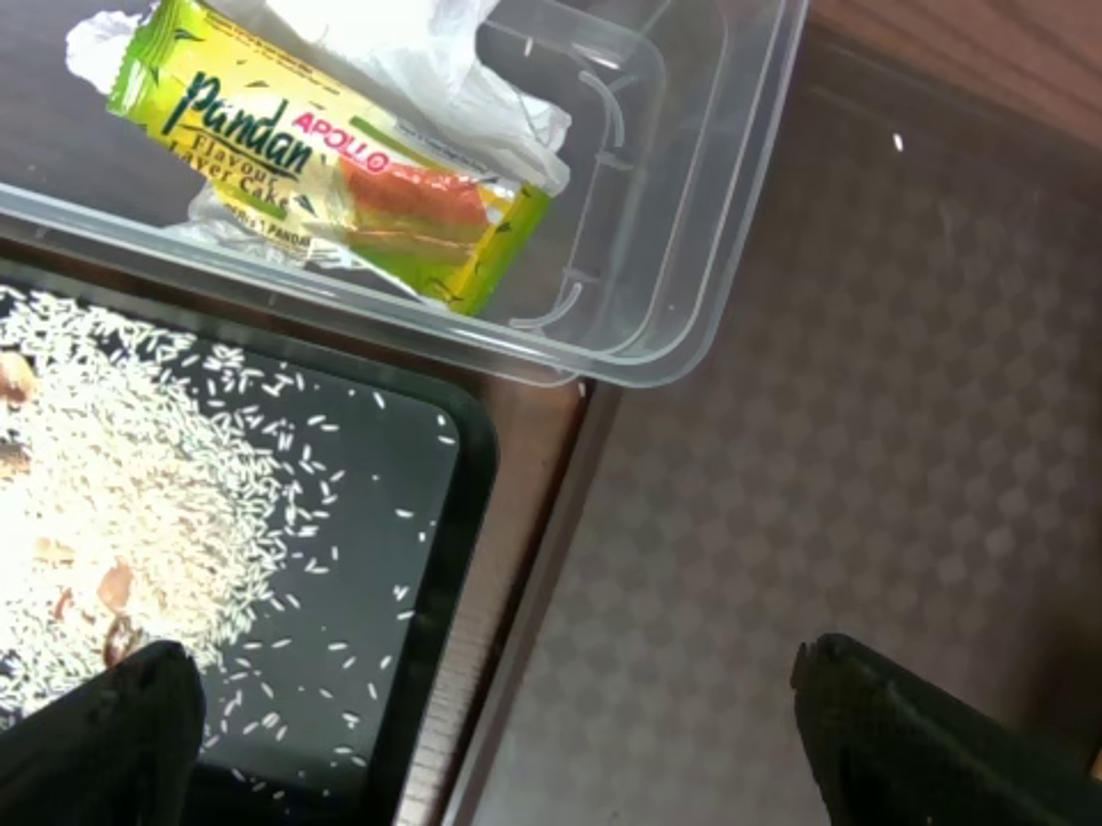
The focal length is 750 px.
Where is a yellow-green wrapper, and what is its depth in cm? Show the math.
Pixel: (327, 173)
Opposite edges: (125, 61), (505, 272)
Size in pixels = √((505 − 125)² + (272 − 61)²) = 435 px
Physical size ≈ 13.3 cm
Distance from the camera = focal length × physical size ÷ size in pixels = 750 × 13.3 ÷ 435 = 22.9 cm
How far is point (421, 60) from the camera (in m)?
0.251
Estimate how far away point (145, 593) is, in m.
0.277
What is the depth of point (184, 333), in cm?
27.5
